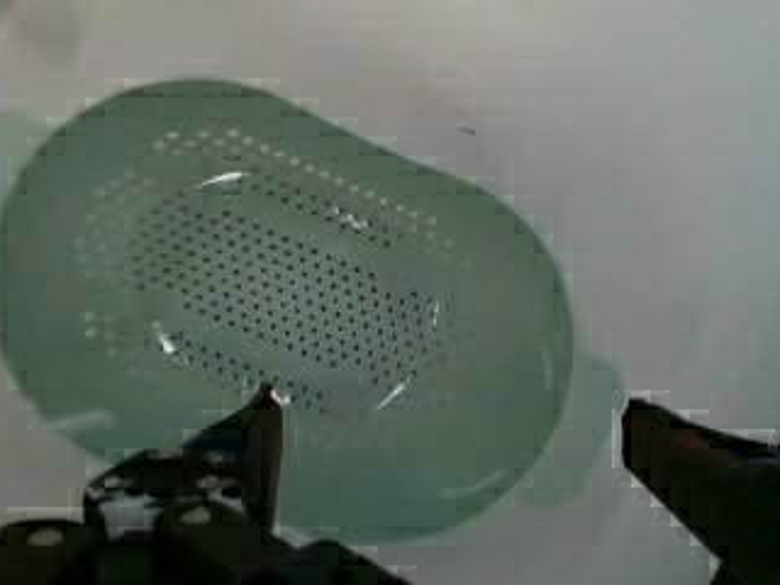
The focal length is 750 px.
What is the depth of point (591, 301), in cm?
25.5
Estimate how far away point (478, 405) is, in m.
0.26
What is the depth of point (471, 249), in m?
0.25
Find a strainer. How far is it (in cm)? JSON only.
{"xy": [286, 293], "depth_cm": 25.1}
